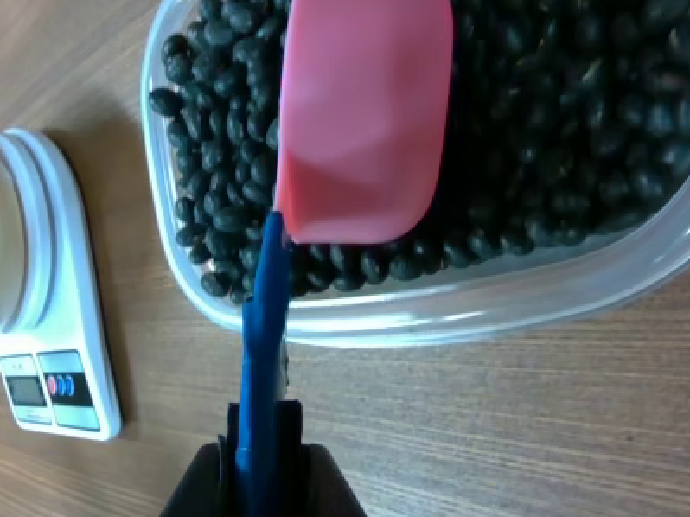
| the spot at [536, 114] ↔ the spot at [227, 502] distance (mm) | 124 |
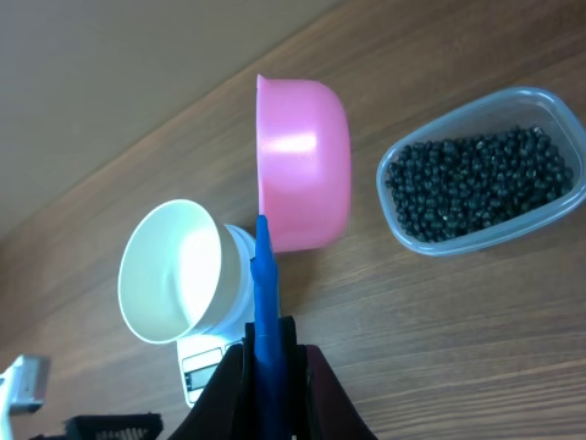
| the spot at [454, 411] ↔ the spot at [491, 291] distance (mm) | 113 |
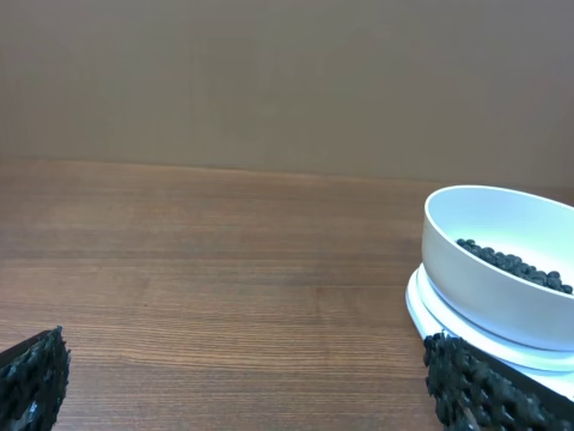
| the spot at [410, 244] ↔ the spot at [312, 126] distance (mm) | 237 |
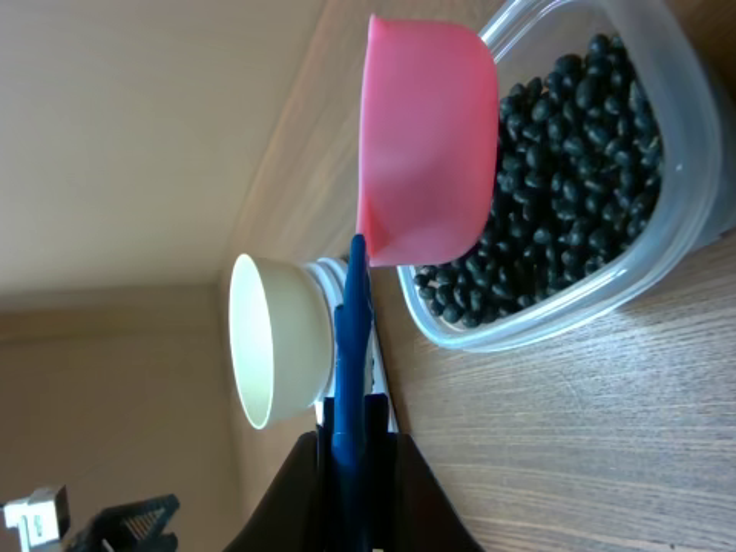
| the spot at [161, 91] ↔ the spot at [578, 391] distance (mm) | 569 |
